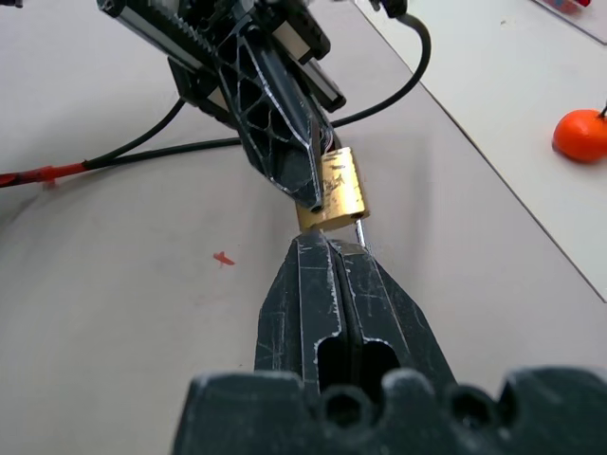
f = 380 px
Which would the camera see as farther away: pixel (208, 323) or pixel (111, 209)?

pixel (111, 209)

Between pixel (184, 98) and pixel (269, 254), how much farther out is the latter (meters)? Roughly is fine. Leave out the unit.

0.07

Pixel (236, 345) closer than 0.4 metres to the lens? (yes/no)

yes

